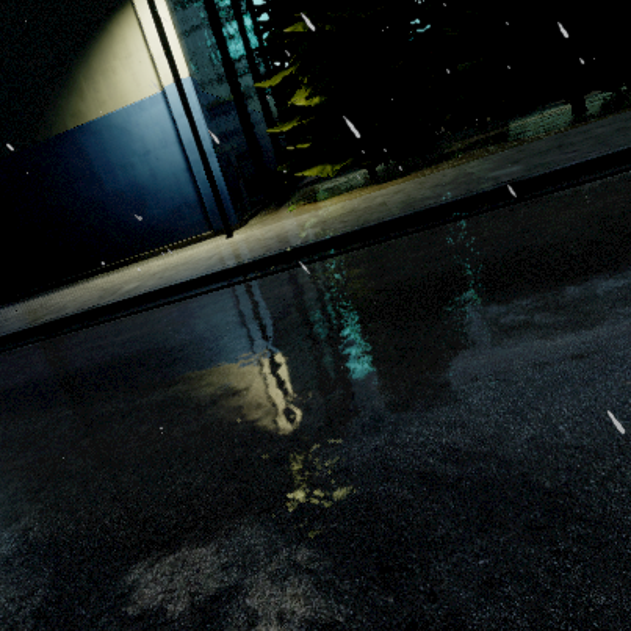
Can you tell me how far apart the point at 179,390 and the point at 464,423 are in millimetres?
2910

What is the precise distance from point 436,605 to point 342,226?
343 inches

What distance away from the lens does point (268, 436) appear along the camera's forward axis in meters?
3.57

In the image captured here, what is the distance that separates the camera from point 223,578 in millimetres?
2347

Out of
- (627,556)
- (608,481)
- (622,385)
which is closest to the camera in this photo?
(627,556)

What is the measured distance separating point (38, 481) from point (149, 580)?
200cm

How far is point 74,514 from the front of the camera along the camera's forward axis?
323 centimetres

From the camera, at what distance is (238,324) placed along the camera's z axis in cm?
661

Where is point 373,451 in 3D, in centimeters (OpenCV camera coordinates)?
(34, 84, 306)

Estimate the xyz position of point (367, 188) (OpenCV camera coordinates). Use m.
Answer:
(1.60, -4.15, 17.35)

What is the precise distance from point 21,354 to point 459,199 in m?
8.53

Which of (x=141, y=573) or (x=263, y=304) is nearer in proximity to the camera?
(x=141, y=573)

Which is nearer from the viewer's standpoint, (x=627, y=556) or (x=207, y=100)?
(x=627, y=556)

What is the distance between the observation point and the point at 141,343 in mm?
7168

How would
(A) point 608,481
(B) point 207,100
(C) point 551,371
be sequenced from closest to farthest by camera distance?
(A) point 608,481 → (C) point 551,371 → (B) point 207,100

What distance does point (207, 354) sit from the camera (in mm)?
5778

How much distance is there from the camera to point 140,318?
894cm

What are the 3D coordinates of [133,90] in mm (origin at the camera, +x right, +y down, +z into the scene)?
(-6447, -7867, 17489)

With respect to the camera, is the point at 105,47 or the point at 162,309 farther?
the point at 105,47

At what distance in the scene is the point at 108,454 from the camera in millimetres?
3964

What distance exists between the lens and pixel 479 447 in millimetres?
2854

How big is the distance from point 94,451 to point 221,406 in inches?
46.3

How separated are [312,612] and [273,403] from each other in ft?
6.94
